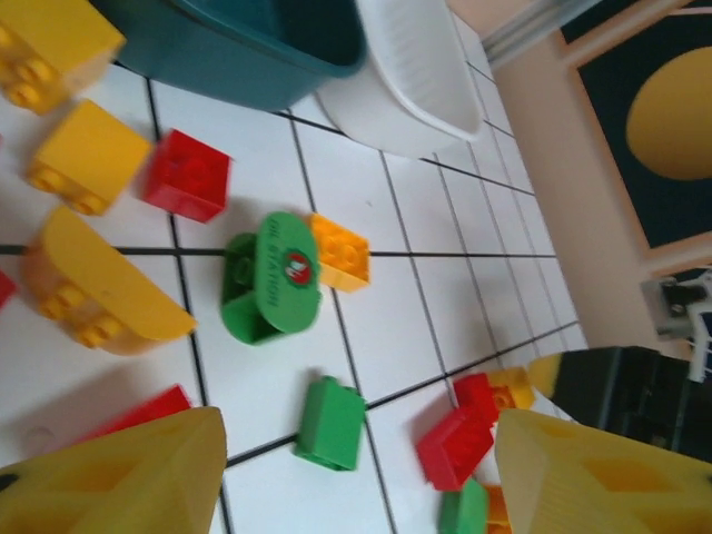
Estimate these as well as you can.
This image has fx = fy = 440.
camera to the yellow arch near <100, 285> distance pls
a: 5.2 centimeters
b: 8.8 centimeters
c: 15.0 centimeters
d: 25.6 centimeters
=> c
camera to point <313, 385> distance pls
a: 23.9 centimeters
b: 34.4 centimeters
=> a
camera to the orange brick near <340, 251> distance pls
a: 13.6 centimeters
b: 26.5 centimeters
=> b
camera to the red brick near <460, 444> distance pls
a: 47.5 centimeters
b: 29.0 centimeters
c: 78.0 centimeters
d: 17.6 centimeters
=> b
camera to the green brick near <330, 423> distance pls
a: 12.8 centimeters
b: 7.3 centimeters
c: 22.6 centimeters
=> c
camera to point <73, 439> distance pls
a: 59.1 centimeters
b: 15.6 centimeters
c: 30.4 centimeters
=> b
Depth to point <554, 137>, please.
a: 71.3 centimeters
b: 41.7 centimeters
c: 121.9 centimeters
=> a
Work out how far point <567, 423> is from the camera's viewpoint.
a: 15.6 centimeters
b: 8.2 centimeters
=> b
